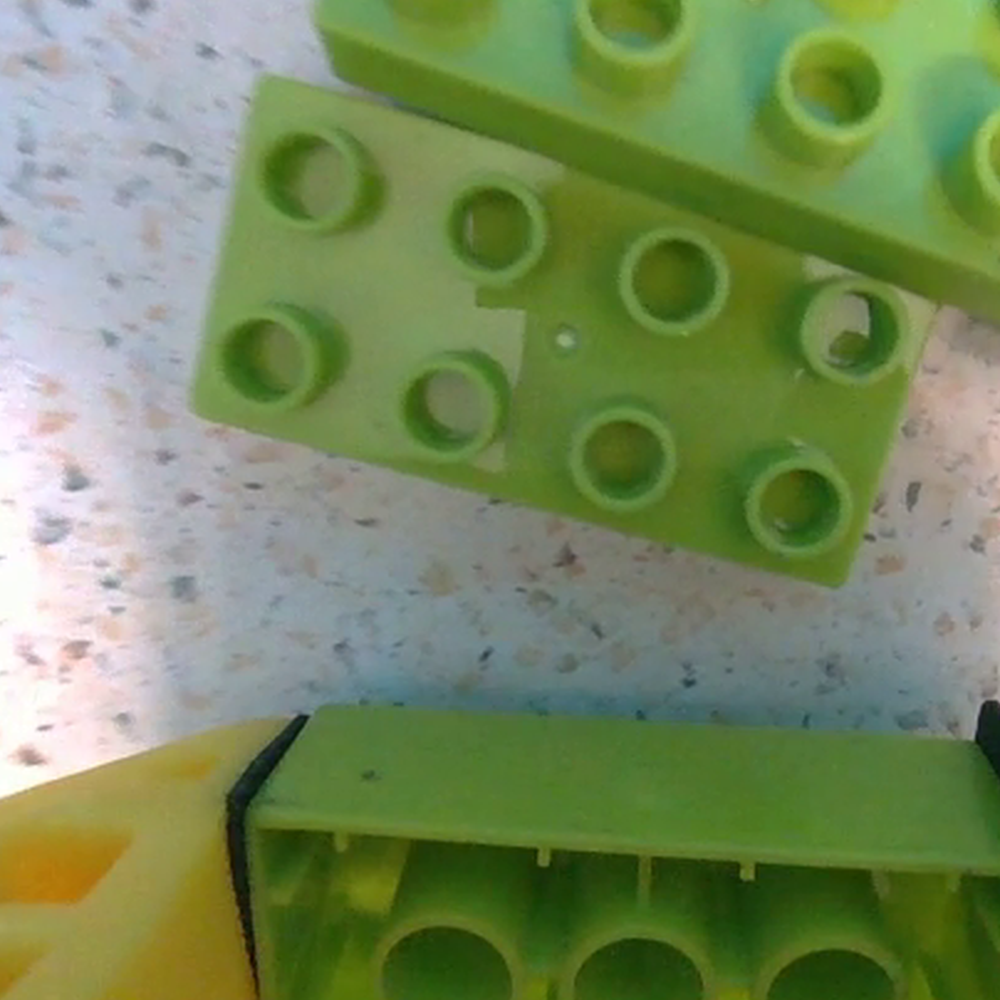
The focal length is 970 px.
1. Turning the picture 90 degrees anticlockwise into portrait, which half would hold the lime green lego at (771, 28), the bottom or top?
top
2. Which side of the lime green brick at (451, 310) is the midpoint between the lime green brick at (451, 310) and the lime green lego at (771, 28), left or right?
right
